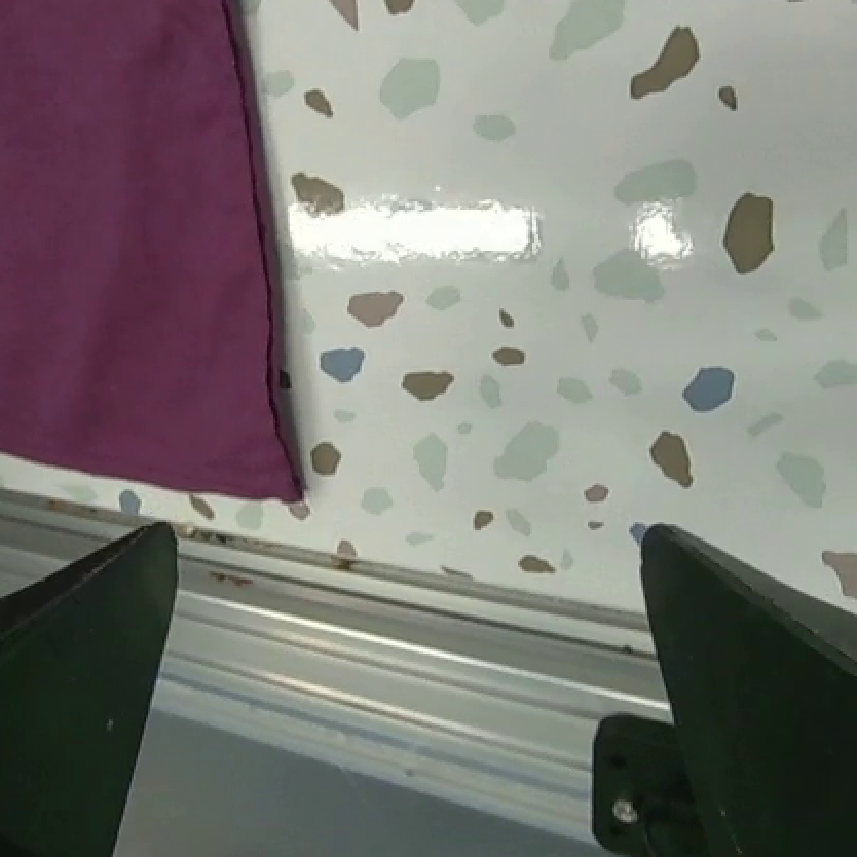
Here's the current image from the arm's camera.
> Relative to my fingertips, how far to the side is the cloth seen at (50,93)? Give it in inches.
Left 4.9 in
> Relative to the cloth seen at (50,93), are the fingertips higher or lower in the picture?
Lower
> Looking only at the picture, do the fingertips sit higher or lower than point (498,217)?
Lower
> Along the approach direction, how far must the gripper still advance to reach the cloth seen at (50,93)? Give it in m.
0.185 m
